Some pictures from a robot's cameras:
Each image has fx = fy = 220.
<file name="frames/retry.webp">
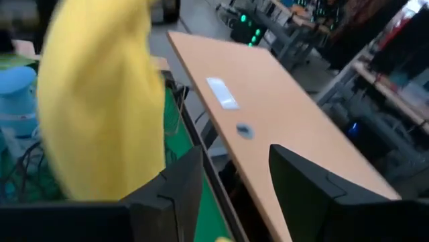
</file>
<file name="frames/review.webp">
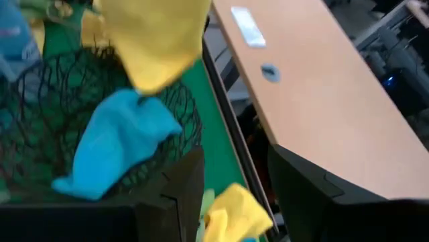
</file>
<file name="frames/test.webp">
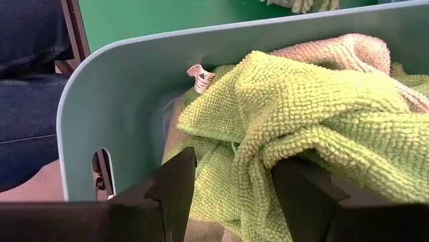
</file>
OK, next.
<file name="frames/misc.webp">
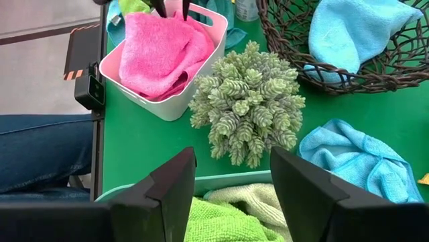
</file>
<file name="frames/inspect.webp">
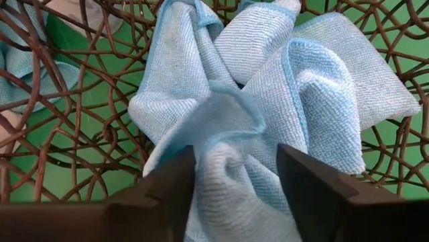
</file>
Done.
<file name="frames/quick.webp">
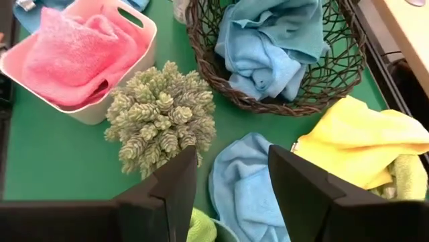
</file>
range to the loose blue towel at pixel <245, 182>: 0.34 metres.
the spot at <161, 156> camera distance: 0.26 metres.
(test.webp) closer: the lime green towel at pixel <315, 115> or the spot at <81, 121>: The lime green towel at pixel <315, 115>.
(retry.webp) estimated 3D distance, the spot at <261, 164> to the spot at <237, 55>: 0.75 metres.
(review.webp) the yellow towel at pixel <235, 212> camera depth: 0.41 metres.
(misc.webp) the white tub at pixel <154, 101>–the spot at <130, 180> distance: 0.13 metres.
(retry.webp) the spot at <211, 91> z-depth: 0.91 metres.
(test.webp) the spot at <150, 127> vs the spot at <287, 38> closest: The spot at <287, 38>.
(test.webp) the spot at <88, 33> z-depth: 0.24 metres.
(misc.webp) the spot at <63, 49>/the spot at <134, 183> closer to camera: The spot at <134, 183>.
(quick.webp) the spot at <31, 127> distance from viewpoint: 0.35 metres.
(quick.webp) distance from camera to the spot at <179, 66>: 0.43 metres.
